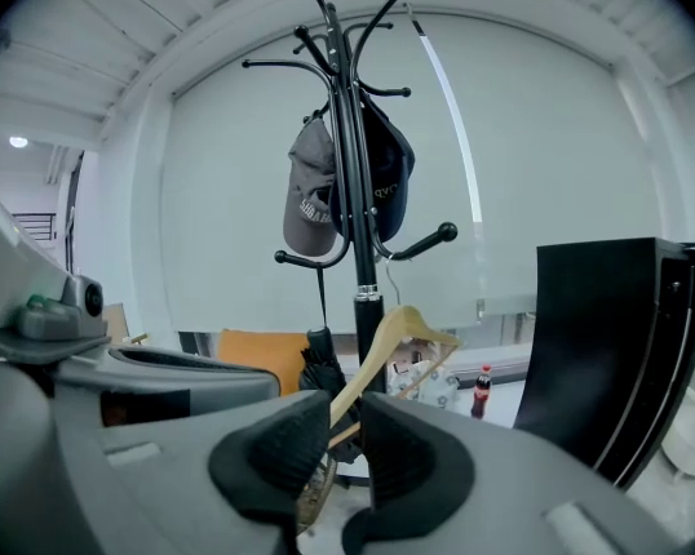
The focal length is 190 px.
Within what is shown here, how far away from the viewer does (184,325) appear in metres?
0.994

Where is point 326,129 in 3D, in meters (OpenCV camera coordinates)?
(-0.040, -0.286, 0.333)

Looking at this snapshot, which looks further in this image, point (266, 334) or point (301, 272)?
point (301, 272)

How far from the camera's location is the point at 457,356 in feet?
3.545

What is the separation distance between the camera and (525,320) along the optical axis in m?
1.102

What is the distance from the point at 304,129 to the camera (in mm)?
345

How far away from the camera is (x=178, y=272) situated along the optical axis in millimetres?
970

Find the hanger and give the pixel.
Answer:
(398, 332)

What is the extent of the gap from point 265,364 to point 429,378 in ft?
2.084

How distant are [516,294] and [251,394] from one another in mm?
936

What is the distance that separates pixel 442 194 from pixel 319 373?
749 millimetres

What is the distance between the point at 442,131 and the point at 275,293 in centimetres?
100.0

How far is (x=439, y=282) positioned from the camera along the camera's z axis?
0.715 meters

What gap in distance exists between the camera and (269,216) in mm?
831

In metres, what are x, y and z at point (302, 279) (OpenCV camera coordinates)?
(-0.188, 0.007, 0.815)

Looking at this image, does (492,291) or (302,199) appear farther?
(492,291)

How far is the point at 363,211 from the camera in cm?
29.0
